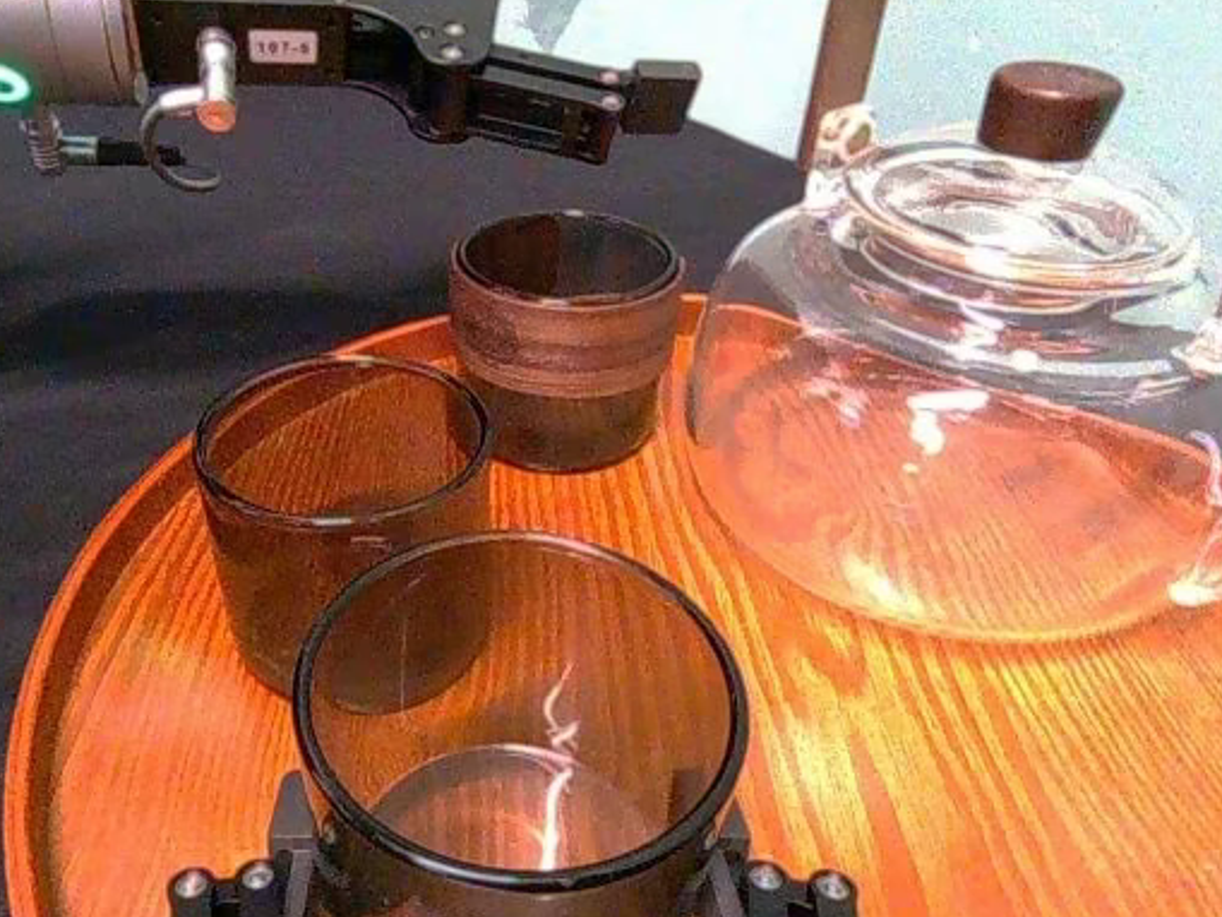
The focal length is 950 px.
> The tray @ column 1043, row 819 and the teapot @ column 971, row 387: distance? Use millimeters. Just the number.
94
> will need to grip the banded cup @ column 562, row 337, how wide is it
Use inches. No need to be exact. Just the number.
3
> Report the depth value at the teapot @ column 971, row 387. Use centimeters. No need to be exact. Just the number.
21
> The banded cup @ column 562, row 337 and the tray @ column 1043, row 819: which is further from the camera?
banded cup
